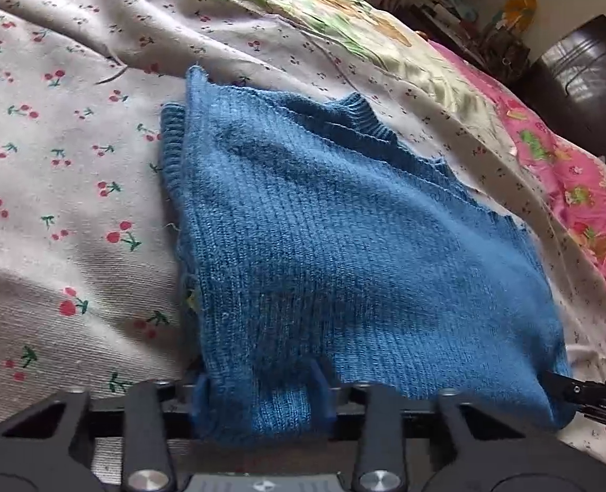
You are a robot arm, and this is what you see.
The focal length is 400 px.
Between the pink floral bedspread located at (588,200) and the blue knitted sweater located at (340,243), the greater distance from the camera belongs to the pink floral bedspread.
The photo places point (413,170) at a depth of 12.5 inches.
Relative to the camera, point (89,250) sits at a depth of 6.0 inches.
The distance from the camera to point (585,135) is 40.0 inches.
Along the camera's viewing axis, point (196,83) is 8.8 inches out.
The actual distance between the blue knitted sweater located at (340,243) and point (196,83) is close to 5.2 inches.
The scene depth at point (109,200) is 6.8 inches.
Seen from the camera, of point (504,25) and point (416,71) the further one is point (504,25).
